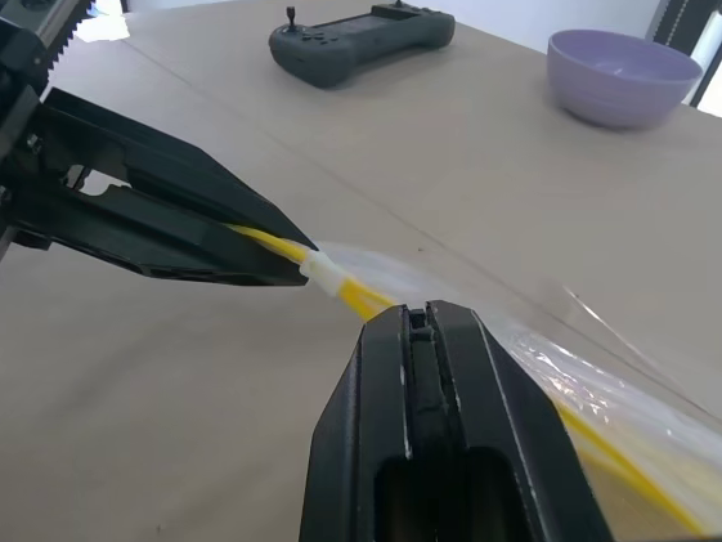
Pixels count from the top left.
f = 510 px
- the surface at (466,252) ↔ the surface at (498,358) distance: 0.218 metres
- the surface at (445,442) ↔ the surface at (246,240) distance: 0.092 metres
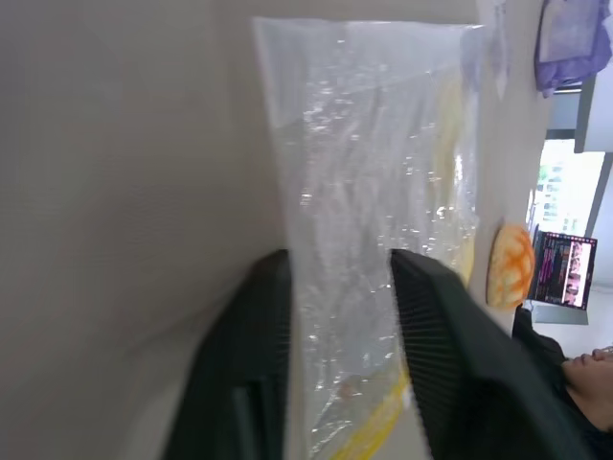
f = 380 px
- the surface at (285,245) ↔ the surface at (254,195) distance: 0.019 metres
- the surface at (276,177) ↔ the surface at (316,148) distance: 0.019 metres
